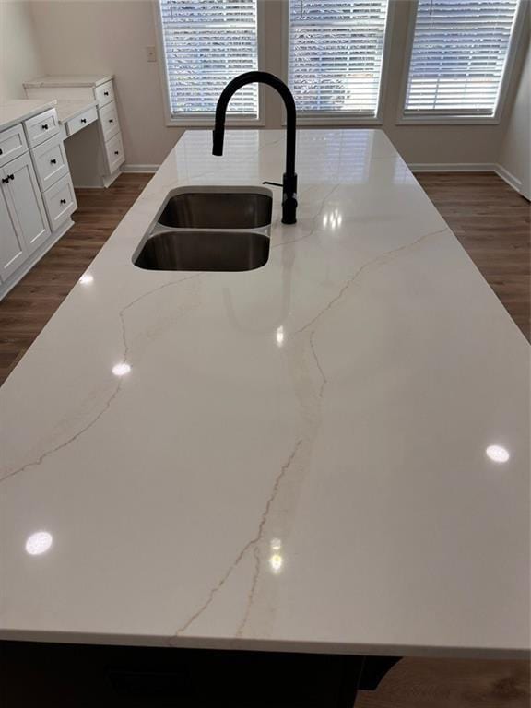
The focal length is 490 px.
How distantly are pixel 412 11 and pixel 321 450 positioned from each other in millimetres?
4939

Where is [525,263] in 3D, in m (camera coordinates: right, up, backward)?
(1.83, 0.64, -3.44)

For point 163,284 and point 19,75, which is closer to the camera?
point 163,284

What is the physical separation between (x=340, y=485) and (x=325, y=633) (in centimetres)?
21

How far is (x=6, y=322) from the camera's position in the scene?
290 cm

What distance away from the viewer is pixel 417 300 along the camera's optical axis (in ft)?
3.74

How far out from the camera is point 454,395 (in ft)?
2.86

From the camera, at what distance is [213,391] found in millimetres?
881

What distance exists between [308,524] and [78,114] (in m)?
4.32

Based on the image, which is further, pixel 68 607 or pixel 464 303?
pixel 464 303

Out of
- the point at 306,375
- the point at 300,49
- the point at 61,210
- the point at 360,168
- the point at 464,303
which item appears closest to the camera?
the point at 306,375

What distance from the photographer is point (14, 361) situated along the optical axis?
257cm

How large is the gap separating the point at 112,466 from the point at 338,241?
37.3 inches

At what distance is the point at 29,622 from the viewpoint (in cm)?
56

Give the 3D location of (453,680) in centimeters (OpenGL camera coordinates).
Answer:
(54, -94, -141)

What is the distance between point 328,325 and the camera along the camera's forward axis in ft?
3.46

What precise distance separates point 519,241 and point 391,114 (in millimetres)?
1985

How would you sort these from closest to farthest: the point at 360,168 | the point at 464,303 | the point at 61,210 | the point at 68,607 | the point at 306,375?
the point at 68,607
the point at 306,375
the point at 464,303
the point at 360,168
the point at 61,210

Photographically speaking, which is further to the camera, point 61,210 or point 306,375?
point 61,210

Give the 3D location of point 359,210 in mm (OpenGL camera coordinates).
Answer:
(309, 473, -1613)

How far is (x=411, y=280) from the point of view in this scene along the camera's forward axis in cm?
122

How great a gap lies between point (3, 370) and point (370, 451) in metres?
2.31

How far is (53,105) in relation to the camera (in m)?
3.57
